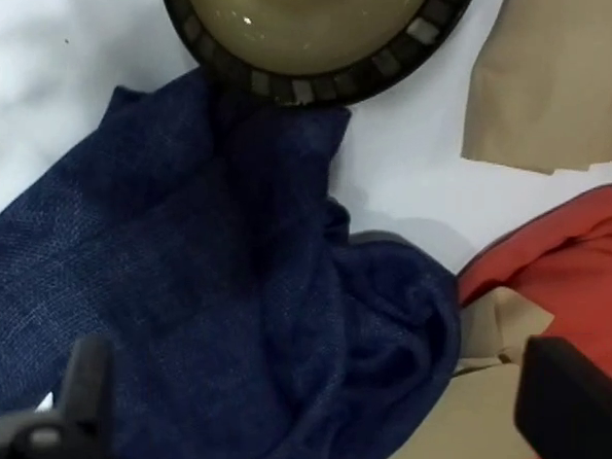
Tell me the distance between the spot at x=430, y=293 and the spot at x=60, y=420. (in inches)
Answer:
19.3
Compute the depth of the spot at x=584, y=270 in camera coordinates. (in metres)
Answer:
0.648
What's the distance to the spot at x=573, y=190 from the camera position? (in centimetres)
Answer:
65.9
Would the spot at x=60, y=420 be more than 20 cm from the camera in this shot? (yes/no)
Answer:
no
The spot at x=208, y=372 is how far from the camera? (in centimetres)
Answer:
53.0
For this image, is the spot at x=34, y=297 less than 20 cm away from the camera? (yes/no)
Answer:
no
